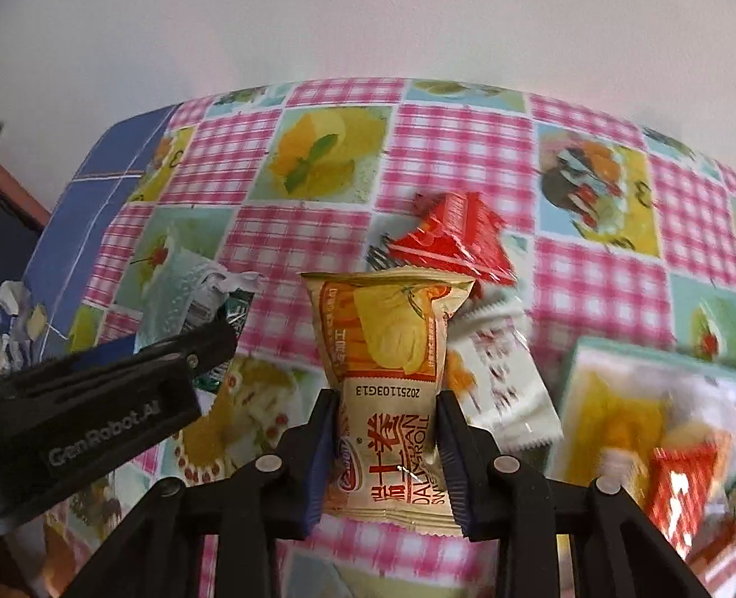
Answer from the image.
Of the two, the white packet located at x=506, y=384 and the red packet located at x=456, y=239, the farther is the red packet.
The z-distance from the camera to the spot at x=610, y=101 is 23.8 centimetres.
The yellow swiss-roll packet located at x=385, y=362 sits 10.7 centimetres from the camera.
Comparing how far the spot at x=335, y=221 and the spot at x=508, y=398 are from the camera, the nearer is the spot at x=508, y=398.
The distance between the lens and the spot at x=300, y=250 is 25.8 centimetres.
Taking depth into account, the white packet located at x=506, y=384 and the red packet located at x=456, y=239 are 8.7 centimetres apart.
